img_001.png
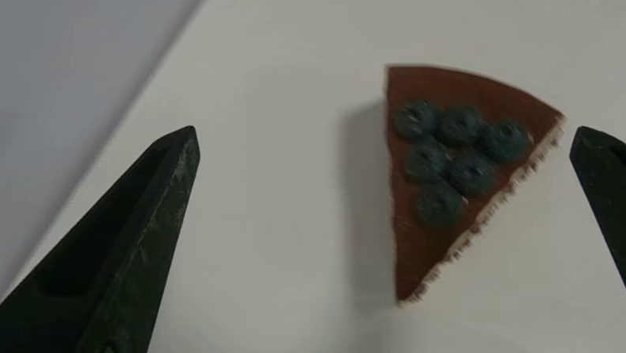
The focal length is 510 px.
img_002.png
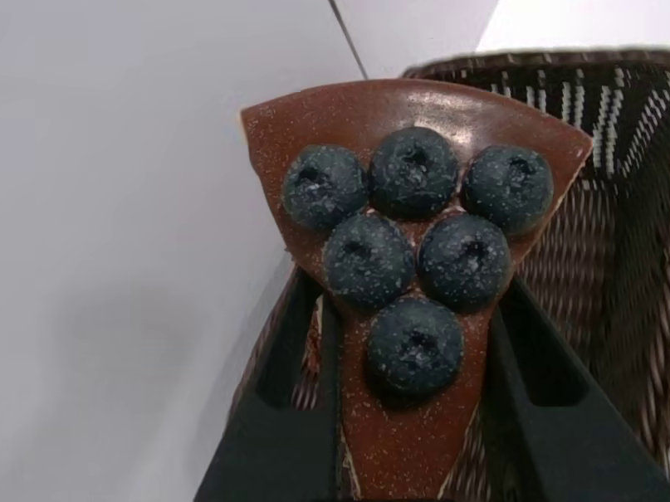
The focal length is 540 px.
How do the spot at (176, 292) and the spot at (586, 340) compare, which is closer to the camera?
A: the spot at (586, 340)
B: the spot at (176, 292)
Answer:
A
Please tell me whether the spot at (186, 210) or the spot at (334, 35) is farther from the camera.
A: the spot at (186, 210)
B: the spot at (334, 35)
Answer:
B
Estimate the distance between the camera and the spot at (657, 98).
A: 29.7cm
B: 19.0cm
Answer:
A
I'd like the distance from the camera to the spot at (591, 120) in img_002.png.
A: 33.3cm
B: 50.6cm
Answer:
A
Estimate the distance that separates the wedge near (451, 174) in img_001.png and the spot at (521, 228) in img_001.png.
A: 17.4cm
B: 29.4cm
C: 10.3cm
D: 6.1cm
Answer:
D
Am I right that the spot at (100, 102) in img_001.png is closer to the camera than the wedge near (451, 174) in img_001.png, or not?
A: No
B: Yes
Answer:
A
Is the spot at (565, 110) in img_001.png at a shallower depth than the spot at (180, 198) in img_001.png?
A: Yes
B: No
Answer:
B
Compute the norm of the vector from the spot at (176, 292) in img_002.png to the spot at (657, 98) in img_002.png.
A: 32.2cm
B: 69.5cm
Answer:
A
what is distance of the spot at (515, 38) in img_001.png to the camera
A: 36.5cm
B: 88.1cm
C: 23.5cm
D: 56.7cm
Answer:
C
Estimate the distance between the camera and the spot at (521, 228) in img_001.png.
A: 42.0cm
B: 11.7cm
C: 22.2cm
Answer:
C
